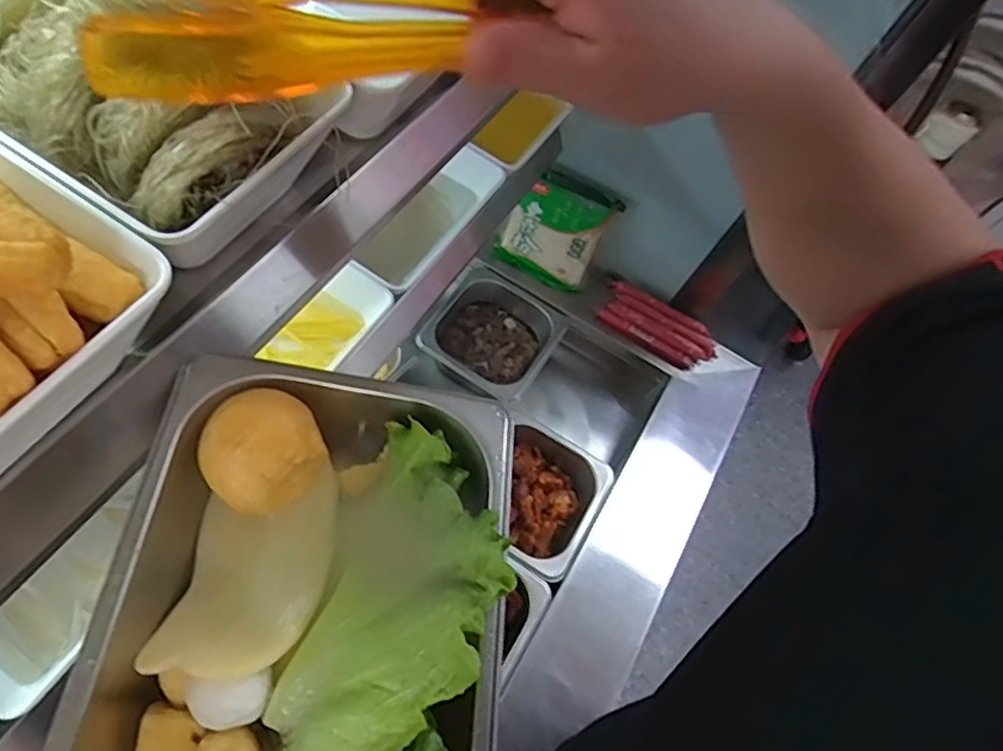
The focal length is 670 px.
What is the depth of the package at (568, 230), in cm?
93.6
